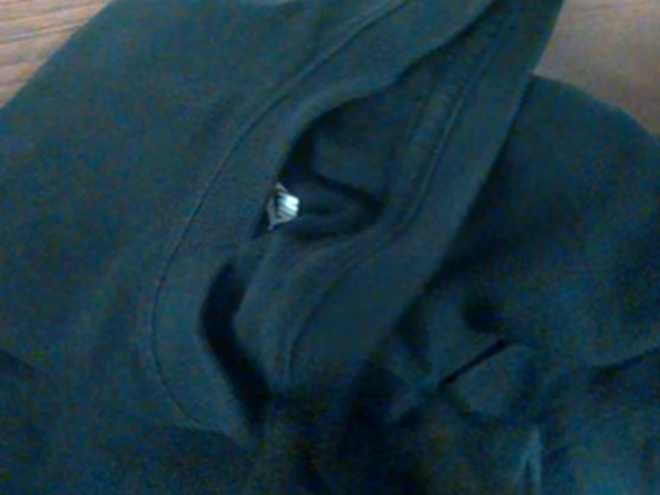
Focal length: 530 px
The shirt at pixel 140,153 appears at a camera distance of 13.3 cm.
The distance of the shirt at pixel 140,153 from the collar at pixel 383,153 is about 6.0 cm.
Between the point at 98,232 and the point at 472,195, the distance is 8.9 cm.
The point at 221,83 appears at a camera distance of 13.6 cm.
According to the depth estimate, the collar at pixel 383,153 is 12.8 cm from the camera.
